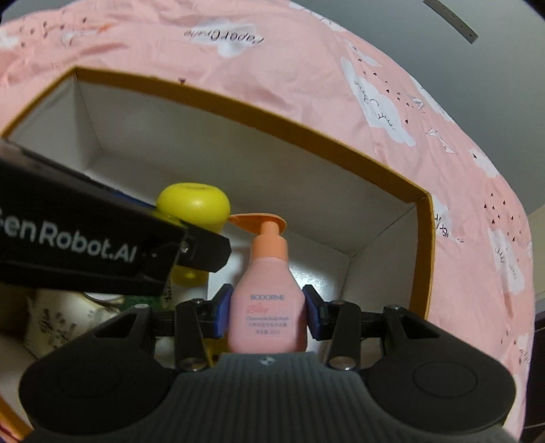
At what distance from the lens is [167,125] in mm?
170

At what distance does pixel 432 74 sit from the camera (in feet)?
4.061

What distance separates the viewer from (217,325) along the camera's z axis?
95 mm

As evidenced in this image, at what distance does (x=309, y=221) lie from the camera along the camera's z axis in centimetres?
21.3

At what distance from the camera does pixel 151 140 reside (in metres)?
0.191

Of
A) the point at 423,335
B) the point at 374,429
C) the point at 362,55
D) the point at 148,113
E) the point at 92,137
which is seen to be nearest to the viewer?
the point at 374,429

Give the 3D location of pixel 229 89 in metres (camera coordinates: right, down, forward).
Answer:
(-0.058, -0.203, 0.324)

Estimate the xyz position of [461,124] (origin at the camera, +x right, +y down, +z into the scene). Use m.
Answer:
(1.406, -0.775, 1.362)

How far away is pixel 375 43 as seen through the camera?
4.216ft

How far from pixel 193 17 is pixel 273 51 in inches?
8.61

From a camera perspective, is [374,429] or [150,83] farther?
[150,83]

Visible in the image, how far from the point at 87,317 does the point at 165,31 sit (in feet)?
1.673

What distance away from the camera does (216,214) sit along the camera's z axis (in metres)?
0.121

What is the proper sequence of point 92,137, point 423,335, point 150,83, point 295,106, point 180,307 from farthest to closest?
point 295,106 > point 92,137 > point 150,83 > point 180,307 > point 423,335

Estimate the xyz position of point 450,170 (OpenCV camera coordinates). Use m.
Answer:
(0.460, -0.153, 0.521)

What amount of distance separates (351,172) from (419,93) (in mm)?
886

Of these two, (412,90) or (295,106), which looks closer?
(295,106)

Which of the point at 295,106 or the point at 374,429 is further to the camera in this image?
the point at 295,106

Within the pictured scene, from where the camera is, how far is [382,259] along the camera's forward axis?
175 millimetres

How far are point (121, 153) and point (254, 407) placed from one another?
0.844 feet

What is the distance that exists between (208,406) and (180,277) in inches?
3.72

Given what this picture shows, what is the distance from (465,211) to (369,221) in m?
0.468

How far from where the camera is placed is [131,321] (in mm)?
76
